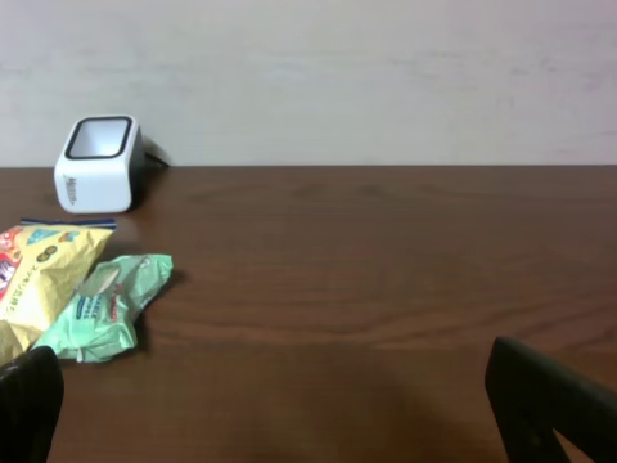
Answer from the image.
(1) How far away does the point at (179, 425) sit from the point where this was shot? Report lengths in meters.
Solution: 0.260 meters
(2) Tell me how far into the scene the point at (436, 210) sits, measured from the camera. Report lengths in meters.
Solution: 0.516 meters
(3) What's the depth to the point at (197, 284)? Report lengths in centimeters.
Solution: 38.1 centimeters
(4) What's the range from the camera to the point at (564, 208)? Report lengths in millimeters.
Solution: 528 millimeters
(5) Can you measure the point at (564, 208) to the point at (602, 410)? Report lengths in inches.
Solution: 20.9 inches
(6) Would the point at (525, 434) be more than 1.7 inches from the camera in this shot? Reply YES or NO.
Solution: YES
